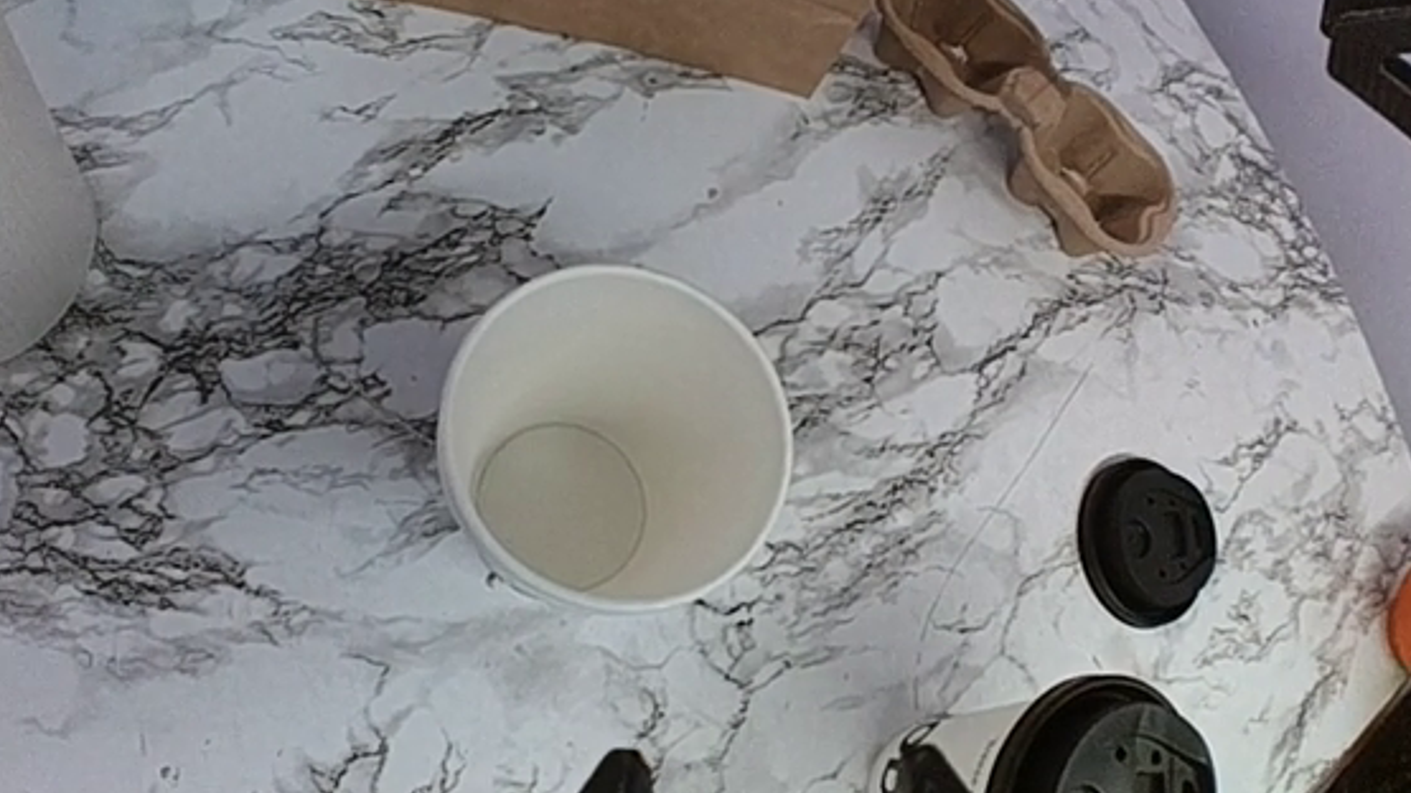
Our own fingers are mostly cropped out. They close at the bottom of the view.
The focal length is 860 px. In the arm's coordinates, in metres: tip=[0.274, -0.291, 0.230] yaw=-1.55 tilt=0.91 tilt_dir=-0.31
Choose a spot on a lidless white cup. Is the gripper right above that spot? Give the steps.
Lidless white cup: pixel (616, 446)
Going straight down, the gripper lands at: (544, 718)
Error right in the image ≈ 0.019 m
Error up in the image ≈ 0.100 m
Image right, in the arm's axes = (cos(yaw), sin(yaw)) = (cos(-1.55), sin(-1.55)) = (0.021, -1.000)
Image up, in the arm's axes = (-sin(yaw), cos(yaw)) = (1.000, 0.021)
Move = error right × image right + error up × image up = 0.019 × (0.021, -1.000) + 0.100 × (1.000, 0.021) = (0.100, -0.017) m
New position = tip + move = (0.274, -0.291) + (0.100, -0.017) = (0.374, -0.308) m
Length of the move = √(0.100² + (-0.017)²) = 0.101 m
Lined up (within 0.02 m)? 0.101 ≥ 0.02, so no
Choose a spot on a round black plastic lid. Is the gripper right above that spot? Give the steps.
Round black plastic lid: pixel (1147, 542)
Going straight down, the gripper lands at: (544, 718)
Error right in the image ≈ 0.284 m
Error up in the image ≈ 0.072 m
Image right, in the arm's axes = (cos(yaw), sin(yaw)) = (cos(-1.55), sin(-1.55)) = (0.021, -1.000)
Image up, in the arm's axes = (-sin(yaw), cos(yaw)) = (1.000, 0.021)
Move = error right × image right + error up × image up = 0.284 × (0.021, -1.000) + 0.072 × (1.000, 0.021) = (0.078, -0.282) m
New position = tip + move = (0.274, -0.291) + (0.078, -0.282) = (0.352, -0.573) m
Length of the move = √(0.078² + (-0.282)²) = 0.293 m
Lined up (within 0.02 m)? 0.293 ≥ 0.02, so no
